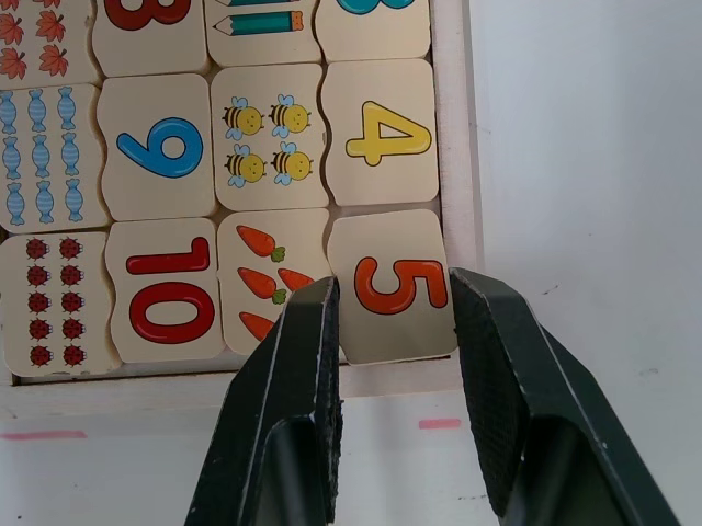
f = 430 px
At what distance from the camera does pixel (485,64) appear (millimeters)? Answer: 107 mm
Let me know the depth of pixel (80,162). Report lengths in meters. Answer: 0.107 m
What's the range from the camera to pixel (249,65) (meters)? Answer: 0.105 m
